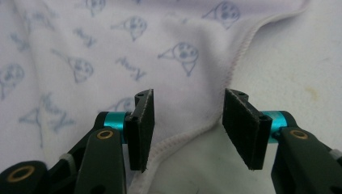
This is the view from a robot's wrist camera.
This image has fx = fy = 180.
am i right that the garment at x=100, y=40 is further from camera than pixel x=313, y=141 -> yes
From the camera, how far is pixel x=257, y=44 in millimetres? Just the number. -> 135
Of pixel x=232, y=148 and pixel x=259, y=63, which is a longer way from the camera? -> pixel x=259, y=63
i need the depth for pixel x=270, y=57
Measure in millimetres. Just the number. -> 130
